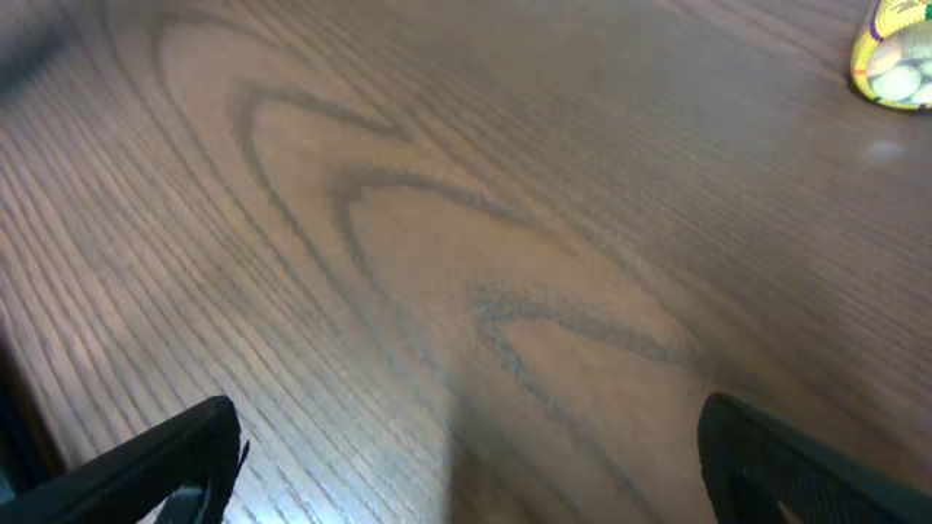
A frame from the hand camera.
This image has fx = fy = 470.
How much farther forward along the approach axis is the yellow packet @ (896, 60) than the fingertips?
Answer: Approximately 0.172 meters.
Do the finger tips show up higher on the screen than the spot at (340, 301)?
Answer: No.
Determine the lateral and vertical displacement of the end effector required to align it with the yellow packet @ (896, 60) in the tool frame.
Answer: Move the gripper 0.205 meters to the right and 0.065 meters up.
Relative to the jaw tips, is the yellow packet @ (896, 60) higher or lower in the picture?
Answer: In the picture, the yellow packet @ (896, 60) appears higher than the jaw tips.
